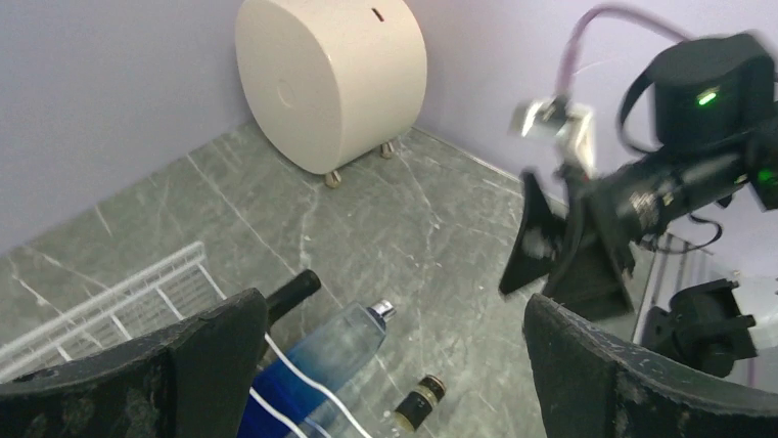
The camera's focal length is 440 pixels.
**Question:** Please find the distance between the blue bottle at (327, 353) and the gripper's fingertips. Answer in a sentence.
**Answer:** Distance is 314 mm.

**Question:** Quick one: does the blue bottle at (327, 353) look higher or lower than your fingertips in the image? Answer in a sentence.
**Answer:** In the image, the blue bottle at (327, 353) appears lower than the fingertips.

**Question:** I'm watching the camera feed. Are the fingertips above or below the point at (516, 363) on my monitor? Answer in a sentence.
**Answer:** In the picture, the fingertips are above the point at (516, 363).

